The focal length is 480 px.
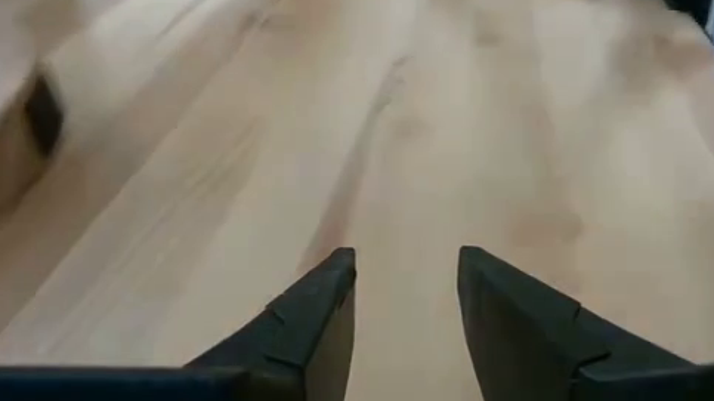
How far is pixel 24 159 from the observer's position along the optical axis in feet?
0.568

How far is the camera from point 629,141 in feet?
0.825

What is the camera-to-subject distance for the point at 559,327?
2.65 inches

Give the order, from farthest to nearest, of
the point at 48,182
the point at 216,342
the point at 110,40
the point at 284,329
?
the point at 110,40, the point at 48,182, the point at 216,342, the point at 284,329

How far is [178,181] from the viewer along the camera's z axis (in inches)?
7.46

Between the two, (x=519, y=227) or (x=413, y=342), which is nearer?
(x=413, y=342)

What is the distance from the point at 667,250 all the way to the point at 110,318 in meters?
0.208

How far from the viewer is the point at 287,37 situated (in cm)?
28.7

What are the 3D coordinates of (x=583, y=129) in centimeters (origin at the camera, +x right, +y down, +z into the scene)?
(12.2, -3.8, 25.3)

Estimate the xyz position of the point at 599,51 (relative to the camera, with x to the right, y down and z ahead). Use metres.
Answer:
(0.173, -0.107, 0.332)

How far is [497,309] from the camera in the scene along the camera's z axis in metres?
0.082

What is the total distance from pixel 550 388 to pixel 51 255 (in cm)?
15.8

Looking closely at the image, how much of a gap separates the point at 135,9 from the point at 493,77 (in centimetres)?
22.0

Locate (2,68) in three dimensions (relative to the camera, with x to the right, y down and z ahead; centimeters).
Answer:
(-12.6, -4.7, 17.1)

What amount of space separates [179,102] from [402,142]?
107mm

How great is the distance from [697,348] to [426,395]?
0.326 ft

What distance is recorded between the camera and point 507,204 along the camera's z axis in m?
0.203

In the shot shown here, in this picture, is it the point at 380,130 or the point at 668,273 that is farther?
the point at 380,130

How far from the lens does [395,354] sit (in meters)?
0.148

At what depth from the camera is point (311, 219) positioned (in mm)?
184

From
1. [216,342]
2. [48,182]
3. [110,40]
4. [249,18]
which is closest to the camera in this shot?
[216,342]

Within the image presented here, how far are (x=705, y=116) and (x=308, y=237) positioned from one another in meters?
0.261

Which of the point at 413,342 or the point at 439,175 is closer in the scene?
the point at 413,342
